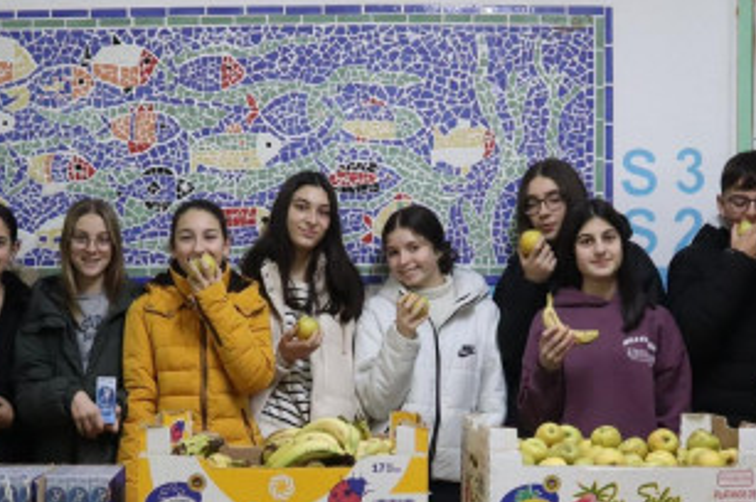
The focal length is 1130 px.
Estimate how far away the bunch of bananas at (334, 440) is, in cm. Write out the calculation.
Edge pixels: (263, 445), (392, 441)
Physical size ≈ 29.2 cm
Apparent size = √((392 - 263)² + (445 - 441)²) = 129 px
Distance = focal length × physical size / apparent size = 1130 × 29.2 / 129 = 255.8 cm
